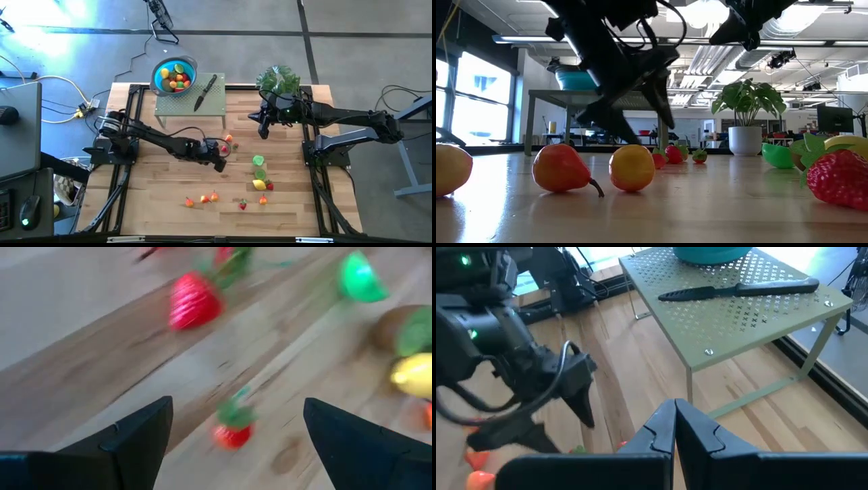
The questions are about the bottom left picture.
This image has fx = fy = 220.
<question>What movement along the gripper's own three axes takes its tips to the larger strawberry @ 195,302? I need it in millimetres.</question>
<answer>Left: 23 mm, then up: 49 mm, then forward: 34 mm.</answer>
